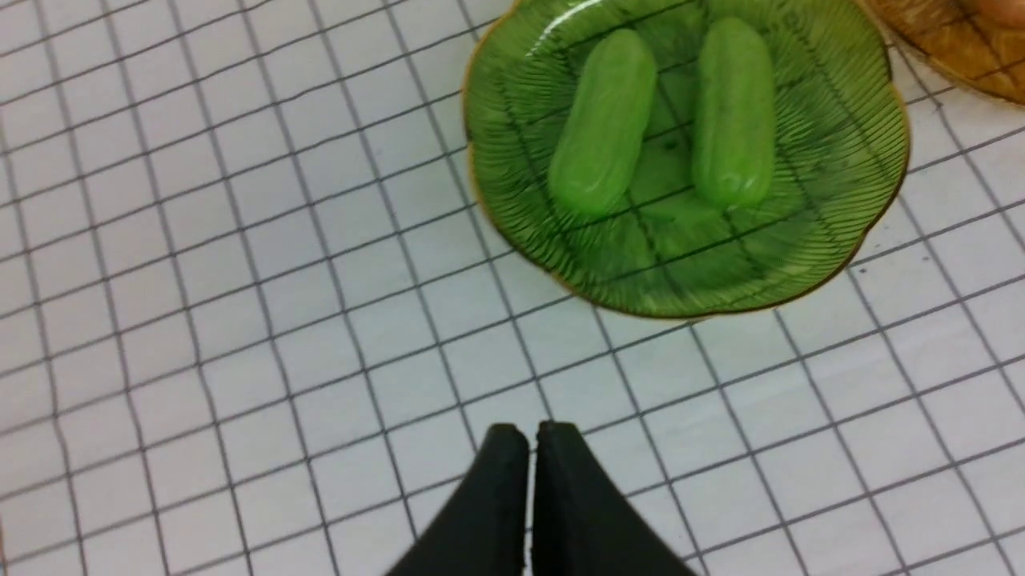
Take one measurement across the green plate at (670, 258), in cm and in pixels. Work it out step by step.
Physical size ≈ 24.2 cm
Edge pixels: (470, 159), (908, 159)
Apparent size = 908 - 470 = 438 px
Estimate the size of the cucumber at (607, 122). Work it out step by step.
Physical size ≈ 11.5 cm
Edge pixels: (577, 211), (637, 35)
Apparent size = √((637 - 577)² + (211 - 35)²) = 186 px
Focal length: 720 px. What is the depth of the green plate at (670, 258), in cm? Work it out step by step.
Distance from the camera = focal length × physical size / apparent size = 720 × 24.2 / 438 = 39.8 cm
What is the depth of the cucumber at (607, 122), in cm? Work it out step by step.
Distance from the camera = focal length × physical size / apparent size = 720 × 11.5 / 186 = 44.5 cm
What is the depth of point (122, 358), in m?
0.45
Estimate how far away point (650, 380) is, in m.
0.41
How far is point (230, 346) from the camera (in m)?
0.45
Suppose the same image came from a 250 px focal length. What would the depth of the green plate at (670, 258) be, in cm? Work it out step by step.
Distance from the camera = focal length × physical size / apparent size = 250 × 24.2 / 438 = 13.8 cm
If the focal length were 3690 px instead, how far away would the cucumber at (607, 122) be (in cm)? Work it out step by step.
Distance from the camera = focal length × physical size / apparent size = 3690 × 11.5 / 186 = 228.1 cm
